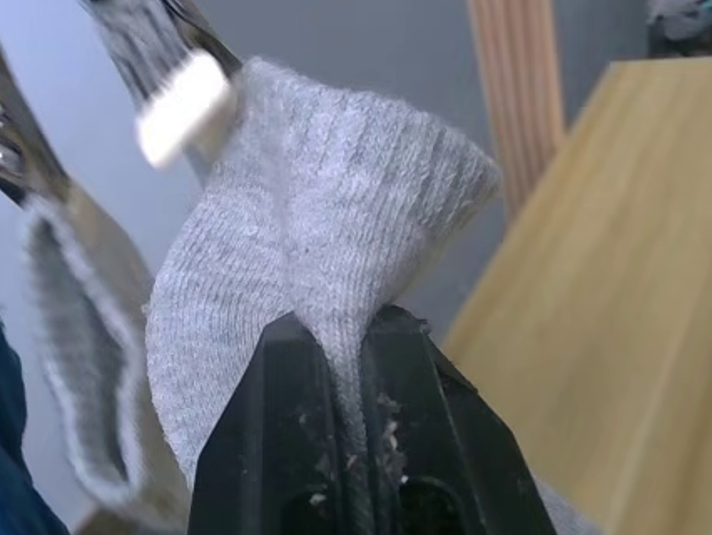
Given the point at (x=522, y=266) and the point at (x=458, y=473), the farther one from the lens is the point at (x=522, y=266).
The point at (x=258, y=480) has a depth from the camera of seven centimetres.
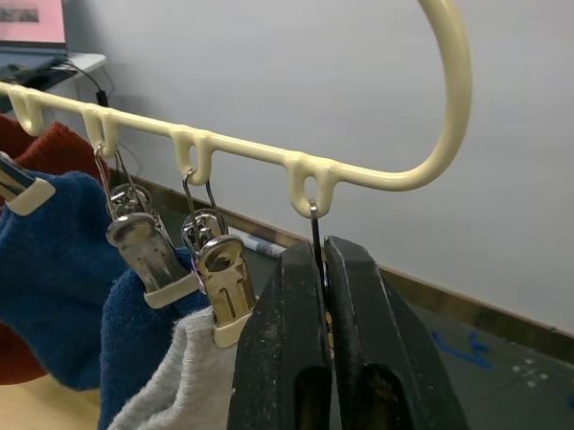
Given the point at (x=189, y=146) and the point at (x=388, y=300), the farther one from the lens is the point at (x=189, y=146).
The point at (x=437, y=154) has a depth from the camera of nine centimetres.
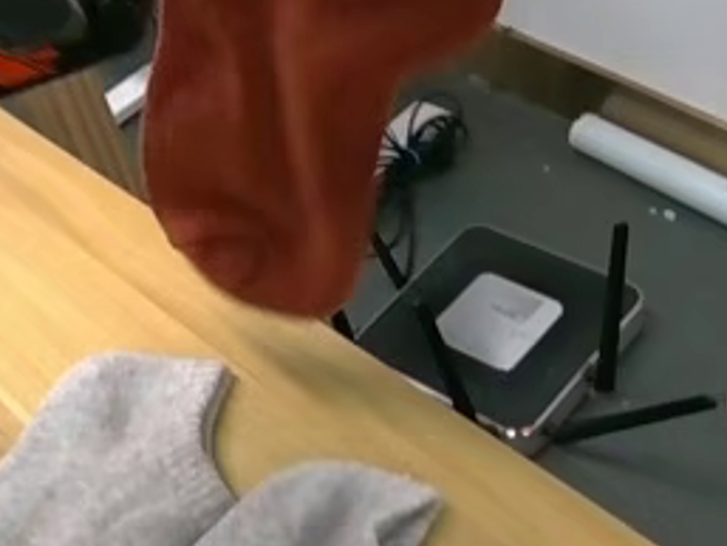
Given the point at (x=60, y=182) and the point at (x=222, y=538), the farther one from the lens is the point at (x=60, y=182).
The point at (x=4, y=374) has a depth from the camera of forty-four centimetres.
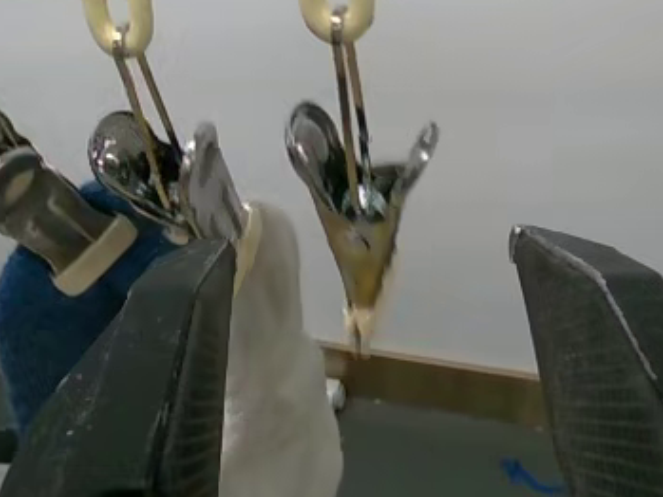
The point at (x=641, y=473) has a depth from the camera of seven centimetres.
